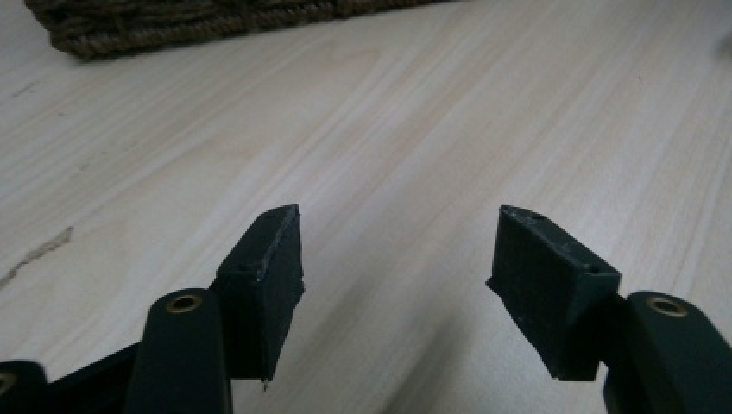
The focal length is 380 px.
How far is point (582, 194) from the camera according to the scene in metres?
0.148

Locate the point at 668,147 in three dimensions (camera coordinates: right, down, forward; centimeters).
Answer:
(12.9, -2.5, 15.8)

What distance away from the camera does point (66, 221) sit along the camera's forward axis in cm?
14.2

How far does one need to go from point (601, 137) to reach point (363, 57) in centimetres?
11.4

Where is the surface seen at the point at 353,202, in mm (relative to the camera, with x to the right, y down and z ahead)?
(-5, -2, 146)

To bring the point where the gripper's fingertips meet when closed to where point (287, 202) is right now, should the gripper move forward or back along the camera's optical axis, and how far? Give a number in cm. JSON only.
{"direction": "forward", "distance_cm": 3.3}

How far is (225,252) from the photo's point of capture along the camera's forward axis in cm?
13.7

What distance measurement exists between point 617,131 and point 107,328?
0.212 metres

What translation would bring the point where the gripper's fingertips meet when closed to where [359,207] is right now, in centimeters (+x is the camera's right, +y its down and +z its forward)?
(-1.2, -0.7, 3.2)

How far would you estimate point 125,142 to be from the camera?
0.521 feet

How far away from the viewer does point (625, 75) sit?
0.179 metres

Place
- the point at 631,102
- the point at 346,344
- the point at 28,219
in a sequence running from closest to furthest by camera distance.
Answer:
the point at 346,344 < the point at 28,219 < the point at 631,102

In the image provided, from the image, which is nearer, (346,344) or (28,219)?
(346,344)

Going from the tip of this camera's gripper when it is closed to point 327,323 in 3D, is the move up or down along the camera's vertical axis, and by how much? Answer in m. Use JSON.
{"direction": "down", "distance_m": 0.031}

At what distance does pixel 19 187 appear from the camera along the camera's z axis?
14.8 cm

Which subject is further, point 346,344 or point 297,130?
point 297,130

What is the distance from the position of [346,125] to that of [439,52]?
0.214ft

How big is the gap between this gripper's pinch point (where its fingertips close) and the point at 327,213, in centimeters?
4.0

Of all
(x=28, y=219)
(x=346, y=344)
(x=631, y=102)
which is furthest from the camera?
(x=631, y=102)

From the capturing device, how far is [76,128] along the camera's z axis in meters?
0.162

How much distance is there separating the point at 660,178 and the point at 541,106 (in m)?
0.056

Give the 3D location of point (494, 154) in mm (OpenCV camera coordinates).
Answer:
(54, -22, 157)

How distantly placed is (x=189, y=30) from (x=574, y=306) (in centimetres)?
19.3

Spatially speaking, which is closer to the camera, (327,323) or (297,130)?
(327,323)

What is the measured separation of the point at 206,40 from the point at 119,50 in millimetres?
42

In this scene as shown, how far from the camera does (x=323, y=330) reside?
12.4 centimetres

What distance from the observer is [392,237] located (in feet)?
0.457
